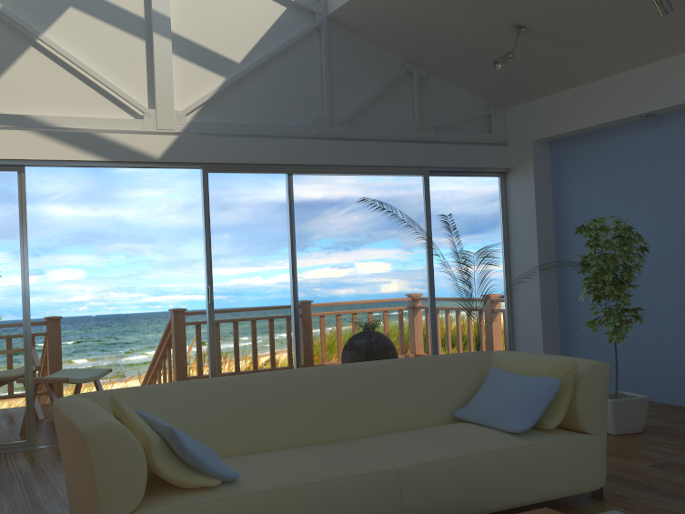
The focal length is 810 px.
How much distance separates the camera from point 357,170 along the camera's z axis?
6.77 meters

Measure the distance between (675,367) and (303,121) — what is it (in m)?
3.47

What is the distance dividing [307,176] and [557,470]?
11.8 feet

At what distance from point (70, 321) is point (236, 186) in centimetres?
674

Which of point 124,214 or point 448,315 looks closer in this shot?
point 448,315

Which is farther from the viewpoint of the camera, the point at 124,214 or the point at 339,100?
the point at 124,214

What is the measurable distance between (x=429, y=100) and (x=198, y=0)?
86.6 inches

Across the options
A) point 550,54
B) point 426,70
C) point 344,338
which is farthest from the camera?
point 426,70

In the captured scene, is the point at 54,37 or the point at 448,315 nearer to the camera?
the point at 54,37

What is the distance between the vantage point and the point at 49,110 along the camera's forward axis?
5708 mm

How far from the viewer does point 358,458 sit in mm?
3336

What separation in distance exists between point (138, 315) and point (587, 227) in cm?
869

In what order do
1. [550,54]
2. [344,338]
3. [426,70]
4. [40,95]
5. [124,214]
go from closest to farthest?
[40,95]
[550,54]
[344,338]
[426,70]
[124,214]

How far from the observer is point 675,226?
6.09 metres

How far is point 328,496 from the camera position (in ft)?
10.2

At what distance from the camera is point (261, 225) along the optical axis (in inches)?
251

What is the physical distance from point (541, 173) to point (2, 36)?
14.9ft

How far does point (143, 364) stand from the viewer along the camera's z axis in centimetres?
1239

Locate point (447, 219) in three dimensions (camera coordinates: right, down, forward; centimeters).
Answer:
(85, -31, 661)

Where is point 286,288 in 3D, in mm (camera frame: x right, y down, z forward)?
(-453, 255, 6456)

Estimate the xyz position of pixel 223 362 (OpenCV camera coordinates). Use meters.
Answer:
(-0.92, 0.81, 6.20)

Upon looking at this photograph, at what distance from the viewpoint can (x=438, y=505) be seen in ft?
10.9

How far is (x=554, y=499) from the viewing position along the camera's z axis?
3.85 meters
